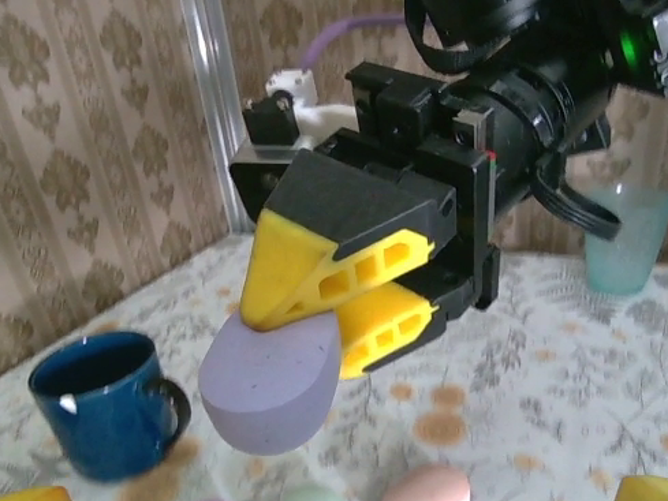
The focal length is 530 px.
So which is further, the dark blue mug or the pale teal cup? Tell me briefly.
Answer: I think the pale teal cup.
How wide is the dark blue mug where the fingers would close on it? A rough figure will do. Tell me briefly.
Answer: 9 cm, roughly.
